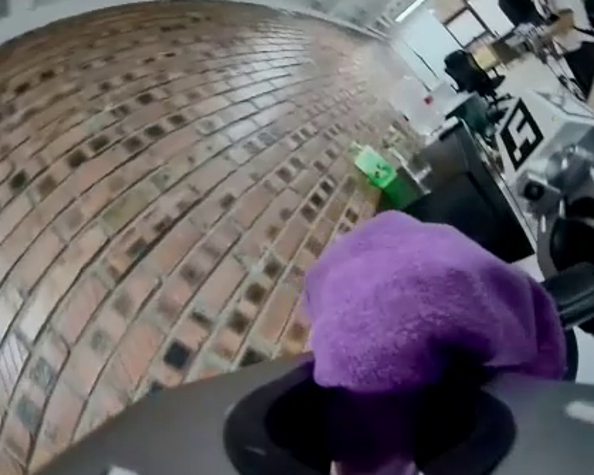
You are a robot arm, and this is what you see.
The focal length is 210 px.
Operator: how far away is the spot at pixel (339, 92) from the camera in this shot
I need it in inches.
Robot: 40.8 in
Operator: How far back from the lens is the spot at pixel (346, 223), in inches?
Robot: 25.5 in
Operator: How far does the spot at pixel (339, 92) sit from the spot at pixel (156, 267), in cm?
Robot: 116.3 cm
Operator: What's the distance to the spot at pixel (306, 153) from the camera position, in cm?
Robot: 69.1 cm
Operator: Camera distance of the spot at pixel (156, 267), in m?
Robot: 0.374 m
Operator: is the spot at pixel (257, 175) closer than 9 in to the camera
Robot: no
